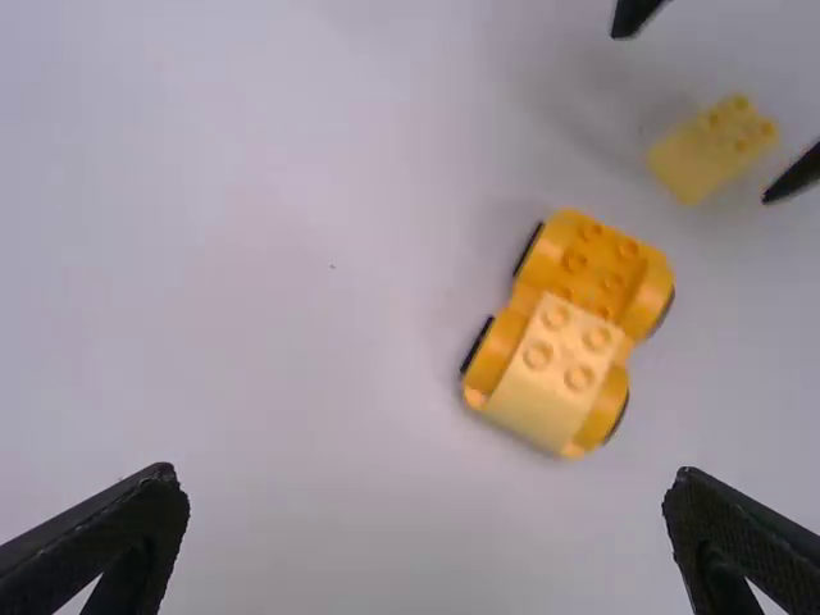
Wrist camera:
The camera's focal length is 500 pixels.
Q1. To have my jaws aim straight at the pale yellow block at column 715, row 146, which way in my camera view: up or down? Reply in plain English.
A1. To point straight at the pale yellow block at column 715, row 146, the robot's hand shifts in its camera picture up.

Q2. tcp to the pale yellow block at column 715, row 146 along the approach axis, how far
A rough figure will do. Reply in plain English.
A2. Depth-wise, along the approach, the pale yellow block at column 715, row 146 lies in front of the fingers by 157 mm.

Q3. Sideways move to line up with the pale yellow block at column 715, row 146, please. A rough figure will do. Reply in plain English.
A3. The left-right offset of the pale yellow block at column 715, row 146 with respect to the end effector is 128 mm right.

